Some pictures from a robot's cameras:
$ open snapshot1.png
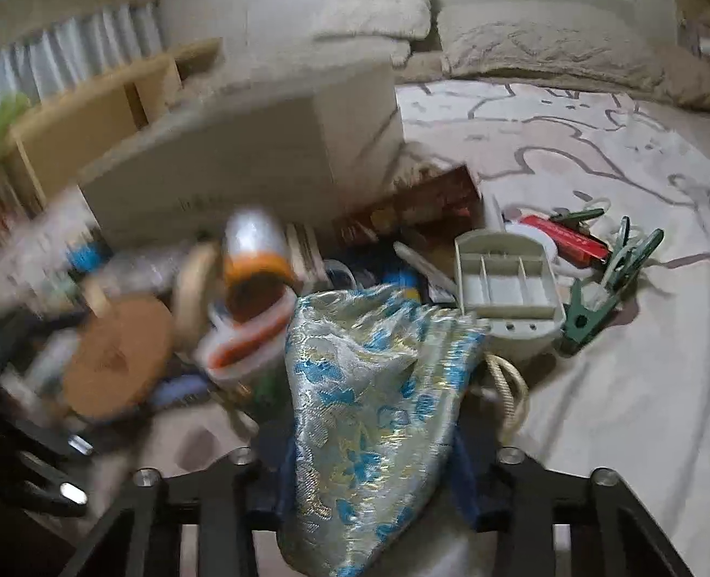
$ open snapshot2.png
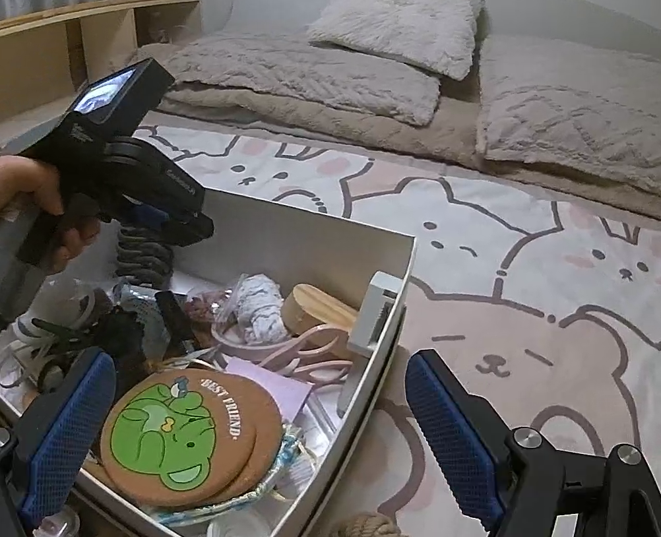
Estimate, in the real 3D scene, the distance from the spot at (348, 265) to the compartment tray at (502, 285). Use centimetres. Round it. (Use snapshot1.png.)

9 cm

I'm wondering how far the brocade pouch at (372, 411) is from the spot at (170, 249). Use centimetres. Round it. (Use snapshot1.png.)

23 cm

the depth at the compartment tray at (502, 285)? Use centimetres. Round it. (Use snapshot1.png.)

15 cm

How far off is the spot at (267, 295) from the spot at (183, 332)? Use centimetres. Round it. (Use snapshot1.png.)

6 cm

